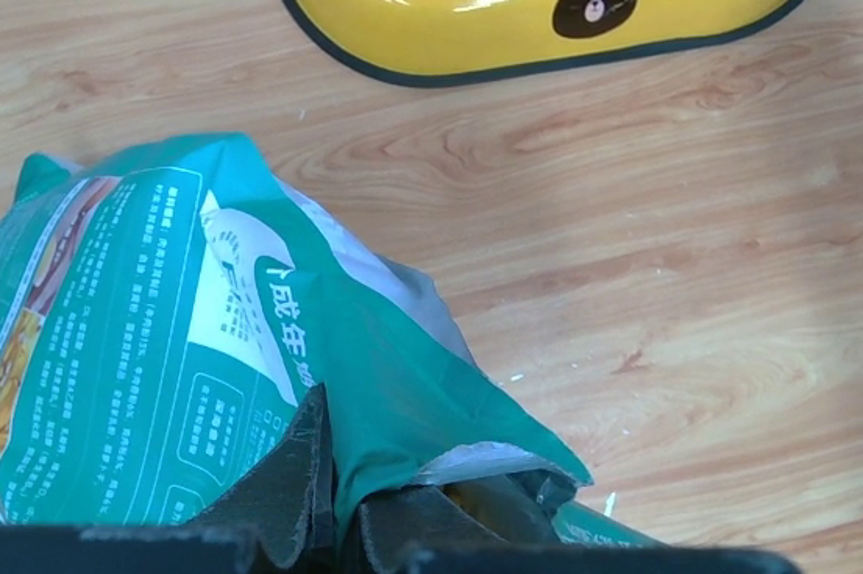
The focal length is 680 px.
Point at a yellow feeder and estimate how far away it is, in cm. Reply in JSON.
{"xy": [531, 7], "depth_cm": 39.8}
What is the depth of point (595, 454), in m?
0.435
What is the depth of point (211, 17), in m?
0.438
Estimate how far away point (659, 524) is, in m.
0.434
